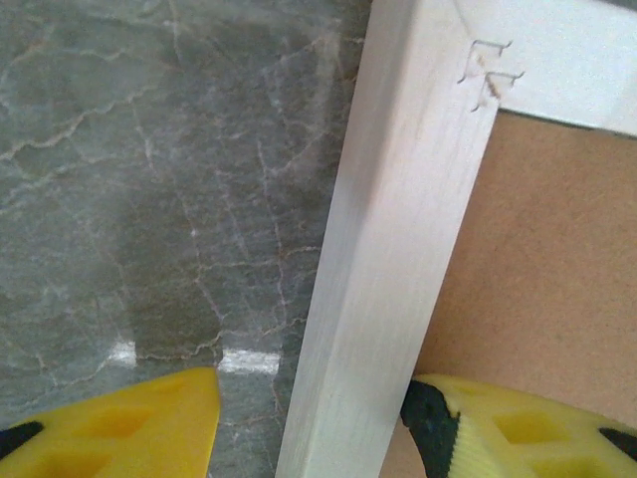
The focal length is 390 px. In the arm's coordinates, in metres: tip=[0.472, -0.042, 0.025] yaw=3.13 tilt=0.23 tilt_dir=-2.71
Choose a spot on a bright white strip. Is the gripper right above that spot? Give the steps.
Bright white strip: pixel (240, 362)
Where the gripper would land: (318, 384)
Error right in the image ≈ -0.018 m
Error up in the image ≈ 0.000 m
Image right, in the arm's axes = (cos(yaw), sin(yaw)) = (cos(3.13), sin(3.13)) = (-1.000, 0.012)
Image up, in the arm's axes = (-sin(yaw), cos(yaw)) = (-0.012, -1.000)
Move = error right × image right + error up × image up = -0.018 × (-1.000, 0.012) + 0.000 × (-0.012, -1.000) = (0.018, 0.000) m
New position = tip + move = (0.472, -0.042) + (0.018, 0.000) = (0.490, -0.042) m
Distance to move = √(0.018² + 0.000²) = 0.018 m
Lined up (within 0.02 m)? 0.018 < 0.02, so yes
